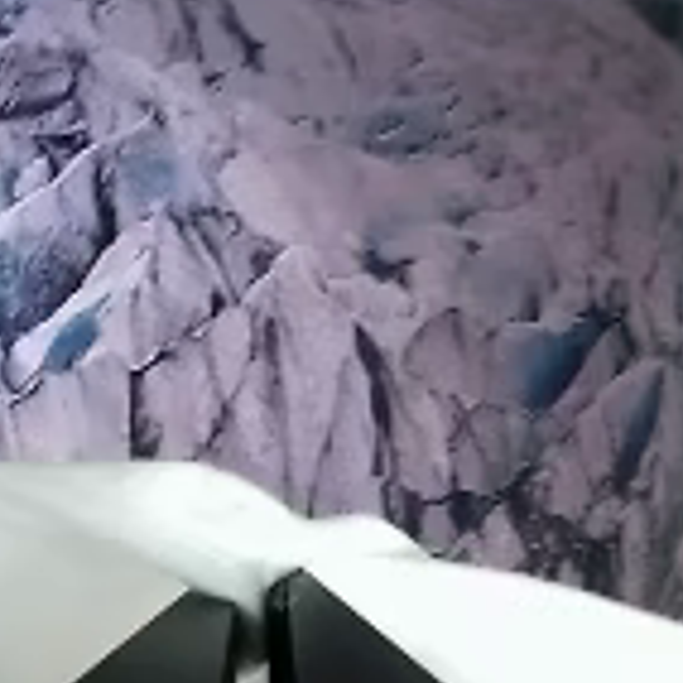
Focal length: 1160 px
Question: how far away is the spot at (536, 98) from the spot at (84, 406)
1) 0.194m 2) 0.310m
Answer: 1)

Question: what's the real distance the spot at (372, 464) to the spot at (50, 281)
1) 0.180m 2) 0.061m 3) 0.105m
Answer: 3)

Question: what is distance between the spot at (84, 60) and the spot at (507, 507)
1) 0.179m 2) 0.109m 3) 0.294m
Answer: 1)

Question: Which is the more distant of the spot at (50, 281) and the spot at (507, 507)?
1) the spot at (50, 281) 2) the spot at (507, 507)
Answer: 2)

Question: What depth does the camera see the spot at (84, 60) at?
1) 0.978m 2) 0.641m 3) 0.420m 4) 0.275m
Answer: 4)

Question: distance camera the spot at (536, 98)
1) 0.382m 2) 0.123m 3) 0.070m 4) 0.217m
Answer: 1)

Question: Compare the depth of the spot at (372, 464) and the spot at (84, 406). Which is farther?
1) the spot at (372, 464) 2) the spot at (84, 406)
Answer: 1)

